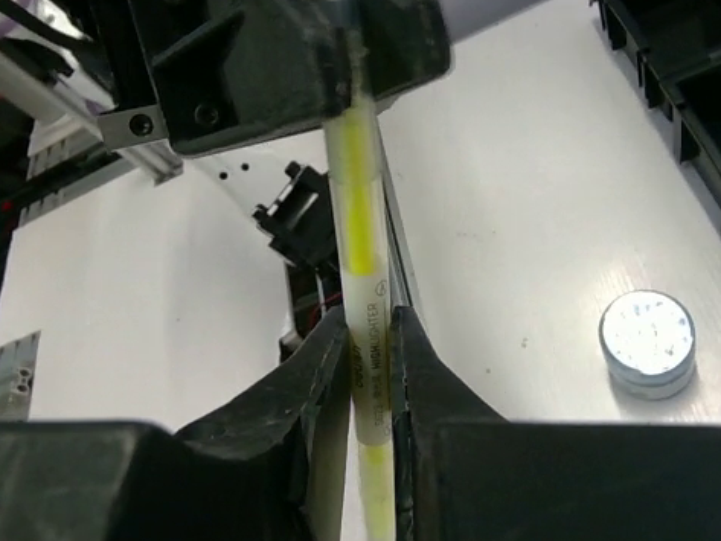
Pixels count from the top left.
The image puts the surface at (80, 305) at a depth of 81.1 cm.
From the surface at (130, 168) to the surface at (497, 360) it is 63.8 cm.
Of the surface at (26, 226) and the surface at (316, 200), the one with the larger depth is the surface at (26, 226).
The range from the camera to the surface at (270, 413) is 8.3 cm.
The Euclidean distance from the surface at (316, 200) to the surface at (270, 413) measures 43.8 cm.
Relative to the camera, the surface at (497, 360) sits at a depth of 52.5 cm.
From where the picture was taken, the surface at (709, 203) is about 49.5 cm away.
